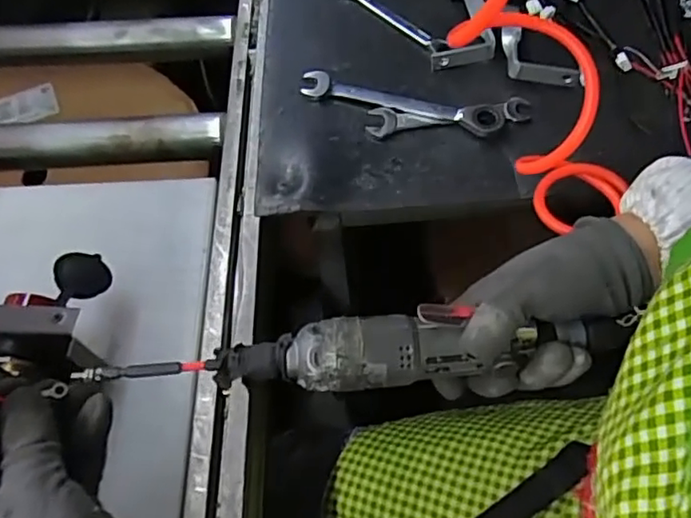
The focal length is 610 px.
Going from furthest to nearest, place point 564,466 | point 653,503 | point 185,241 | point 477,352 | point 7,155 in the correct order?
point 7,155 > point 185,241 > point 564,466 > point 477,352 > point 653,503

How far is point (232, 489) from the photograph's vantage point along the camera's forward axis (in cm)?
45.1

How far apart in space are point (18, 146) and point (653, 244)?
1.906 feet

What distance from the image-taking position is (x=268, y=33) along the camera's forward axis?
631 millimetres

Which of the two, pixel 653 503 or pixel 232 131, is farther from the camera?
pixel 232 131

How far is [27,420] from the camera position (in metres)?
0.349

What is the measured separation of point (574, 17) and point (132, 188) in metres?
0.470

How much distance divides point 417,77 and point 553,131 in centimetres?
14.6

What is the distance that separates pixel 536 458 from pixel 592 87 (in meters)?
0.328

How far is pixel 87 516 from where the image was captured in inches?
12.86

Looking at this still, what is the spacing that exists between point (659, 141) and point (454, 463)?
353 millimetres

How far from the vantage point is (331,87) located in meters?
0.587

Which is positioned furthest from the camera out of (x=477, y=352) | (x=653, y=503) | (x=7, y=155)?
(x=7, y=155)

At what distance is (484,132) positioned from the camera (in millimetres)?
548

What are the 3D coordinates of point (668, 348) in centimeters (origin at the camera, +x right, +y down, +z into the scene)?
(15.6, 4.2, 29.1)

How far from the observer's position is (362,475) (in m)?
0.604

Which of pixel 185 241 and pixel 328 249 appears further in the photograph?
pixel 328 249

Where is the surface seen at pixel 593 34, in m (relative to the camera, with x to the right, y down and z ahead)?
(0.252, -0.228, 0.573)

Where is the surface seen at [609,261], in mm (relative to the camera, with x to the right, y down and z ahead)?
(167, 1, 376)

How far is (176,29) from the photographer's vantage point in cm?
67.0

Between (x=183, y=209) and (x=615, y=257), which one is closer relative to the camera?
(x=615, y=257)

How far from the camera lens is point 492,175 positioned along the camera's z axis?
0.531m

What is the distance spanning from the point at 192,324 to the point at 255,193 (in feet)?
0.403
